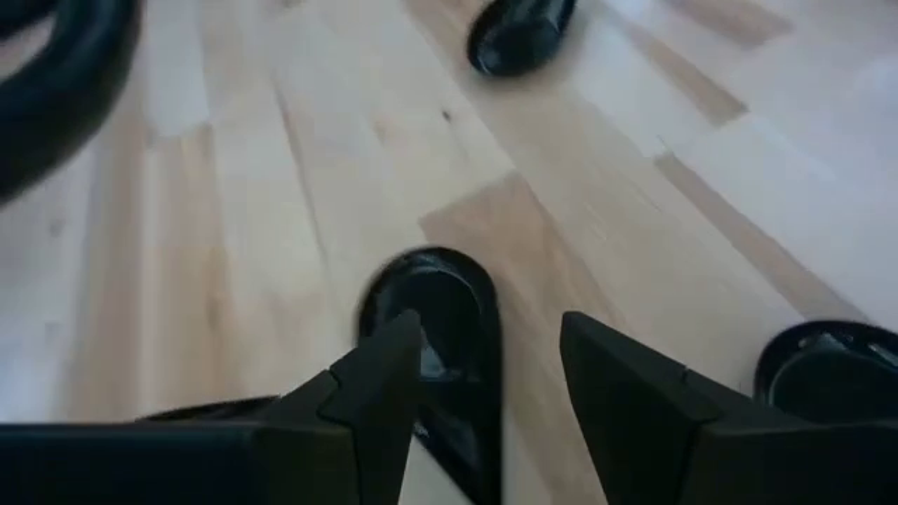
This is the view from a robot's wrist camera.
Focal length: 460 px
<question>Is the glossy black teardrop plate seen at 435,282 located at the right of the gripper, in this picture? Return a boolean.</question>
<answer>false</answer>
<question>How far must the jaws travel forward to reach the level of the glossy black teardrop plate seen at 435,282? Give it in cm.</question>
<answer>5.5</answer>
